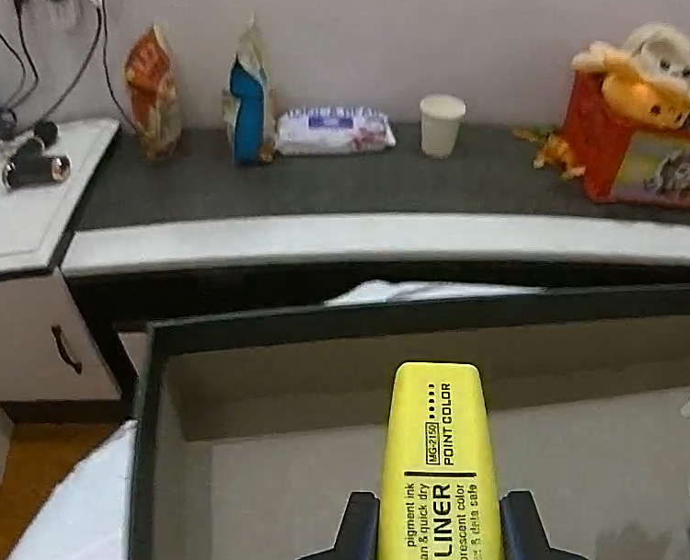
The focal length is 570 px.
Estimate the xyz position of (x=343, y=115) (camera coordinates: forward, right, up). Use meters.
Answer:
(0.990, -0.009, 0.295)

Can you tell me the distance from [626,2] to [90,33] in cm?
95.1

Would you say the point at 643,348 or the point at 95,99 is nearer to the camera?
the point at 643,348

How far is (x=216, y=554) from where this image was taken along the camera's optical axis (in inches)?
7.71

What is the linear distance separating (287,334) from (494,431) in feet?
0.32

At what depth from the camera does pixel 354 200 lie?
85.9cm

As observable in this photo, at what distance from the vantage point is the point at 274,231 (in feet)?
2.66

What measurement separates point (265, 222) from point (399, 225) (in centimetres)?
19.5

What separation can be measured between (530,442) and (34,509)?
1.05 m

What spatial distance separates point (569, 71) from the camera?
964mm

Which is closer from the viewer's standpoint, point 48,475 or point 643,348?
point 643,348

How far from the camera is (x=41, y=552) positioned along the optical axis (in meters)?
0.20

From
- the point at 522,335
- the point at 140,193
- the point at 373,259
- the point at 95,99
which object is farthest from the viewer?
the point at 95,99

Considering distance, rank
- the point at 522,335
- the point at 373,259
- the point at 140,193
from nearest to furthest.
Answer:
the point at 522,335
the point at 373,259
the point at 140,193

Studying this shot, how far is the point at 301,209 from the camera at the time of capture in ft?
2.77

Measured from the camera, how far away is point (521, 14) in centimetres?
89.1

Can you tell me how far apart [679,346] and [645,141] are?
67.9cm

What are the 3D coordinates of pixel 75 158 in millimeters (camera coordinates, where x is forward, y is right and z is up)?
(912, -479, 225)

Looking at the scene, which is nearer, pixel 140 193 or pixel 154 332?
pixel 154 332

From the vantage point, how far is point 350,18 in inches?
35.70

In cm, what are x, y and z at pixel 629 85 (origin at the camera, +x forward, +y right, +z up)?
(73.3, 40.6, 30.5)

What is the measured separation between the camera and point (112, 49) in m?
0.91

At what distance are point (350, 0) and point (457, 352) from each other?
83.1 cm
